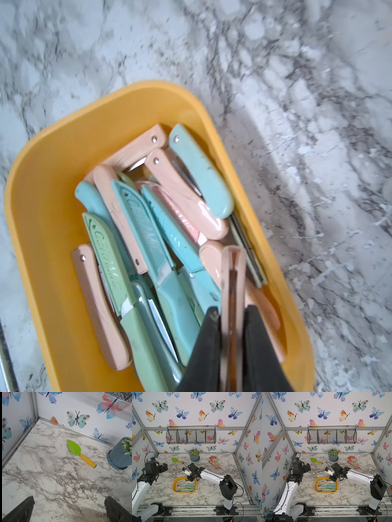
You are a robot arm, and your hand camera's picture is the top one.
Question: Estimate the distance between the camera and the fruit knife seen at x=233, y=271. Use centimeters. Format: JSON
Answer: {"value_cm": 7.7}

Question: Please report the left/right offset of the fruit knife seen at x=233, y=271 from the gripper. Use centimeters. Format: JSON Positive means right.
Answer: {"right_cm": 0.2}

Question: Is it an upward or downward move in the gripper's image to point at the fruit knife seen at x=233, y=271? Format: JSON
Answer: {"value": "up"}

